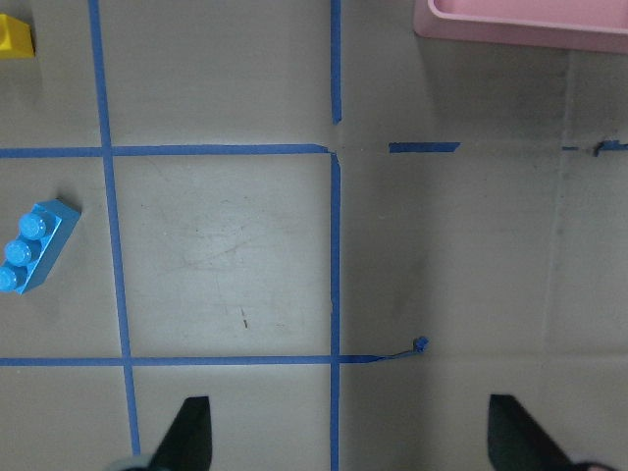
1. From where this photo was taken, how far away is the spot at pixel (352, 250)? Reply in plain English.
The spot at pixel (352, 250) is at a depth of 19.7 in.
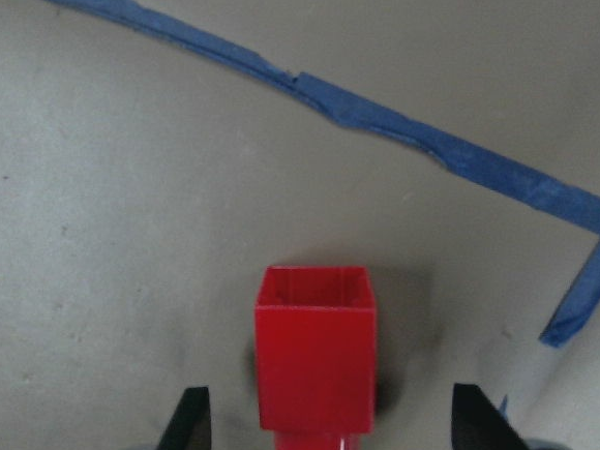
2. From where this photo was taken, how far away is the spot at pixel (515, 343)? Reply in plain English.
The spot at pixel (515, 343) is at a depth of 6.1 in.
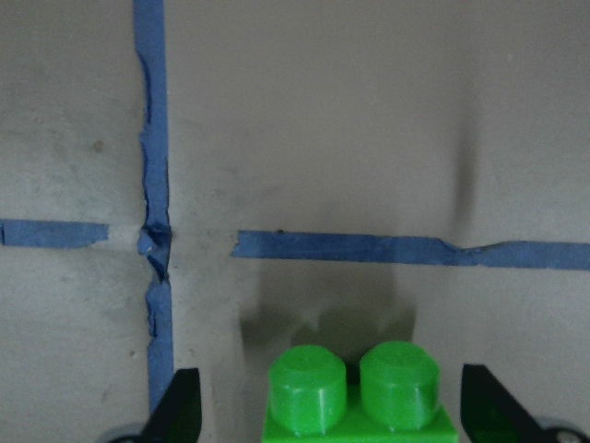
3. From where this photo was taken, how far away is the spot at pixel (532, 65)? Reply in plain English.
The spot at pixel (532, 65) is at a depth of 5.6 in.
